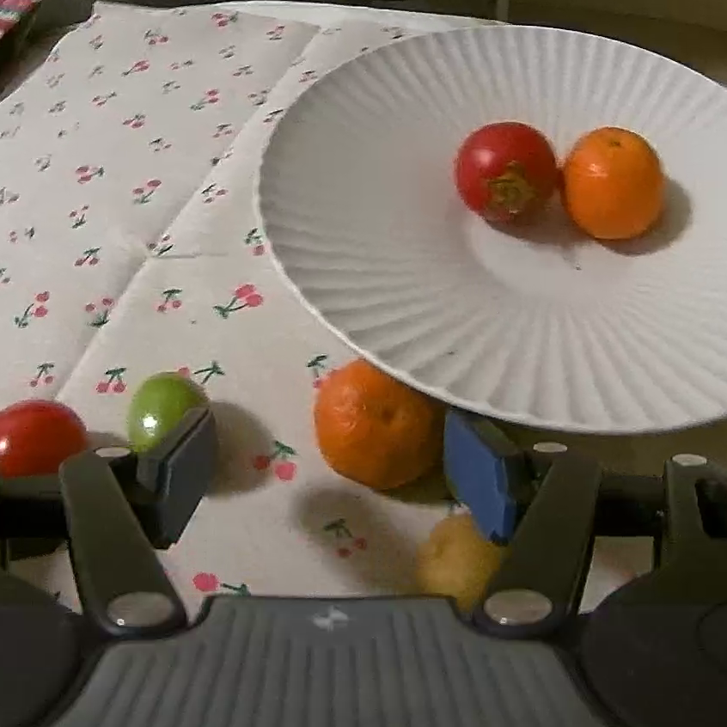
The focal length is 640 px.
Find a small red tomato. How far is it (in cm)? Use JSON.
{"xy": [507, 165], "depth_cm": 21.4}
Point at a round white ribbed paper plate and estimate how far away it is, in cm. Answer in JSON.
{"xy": [684, 325], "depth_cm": 17.9}
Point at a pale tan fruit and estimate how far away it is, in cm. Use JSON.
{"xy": [455, 565], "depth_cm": 14.0}
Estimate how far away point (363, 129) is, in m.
0.249
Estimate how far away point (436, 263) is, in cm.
21.9
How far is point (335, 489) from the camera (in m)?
0.179
